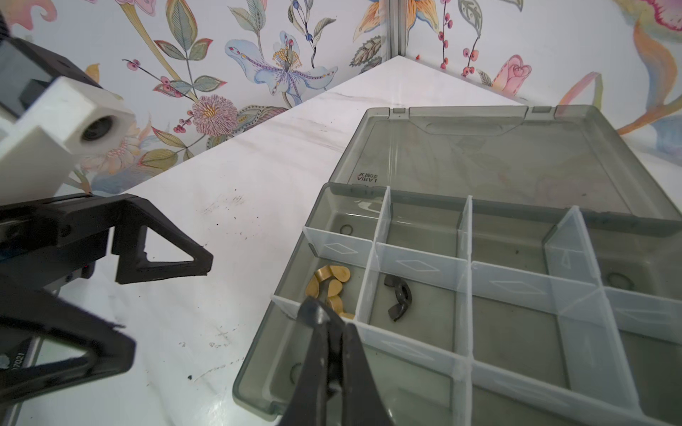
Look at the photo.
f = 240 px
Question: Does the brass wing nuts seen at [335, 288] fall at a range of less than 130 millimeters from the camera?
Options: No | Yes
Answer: No

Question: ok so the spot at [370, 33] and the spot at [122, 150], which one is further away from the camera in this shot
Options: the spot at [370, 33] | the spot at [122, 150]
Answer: the spot at [370, 33]

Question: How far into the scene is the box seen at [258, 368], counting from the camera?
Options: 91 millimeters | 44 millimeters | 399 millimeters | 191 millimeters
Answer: 191 millimeters

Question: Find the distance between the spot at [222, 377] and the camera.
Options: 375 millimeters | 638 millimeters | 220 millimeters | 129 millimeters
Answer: 220 millimeters

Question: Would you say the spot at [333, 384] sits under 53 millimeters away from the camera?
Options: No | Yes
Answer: No

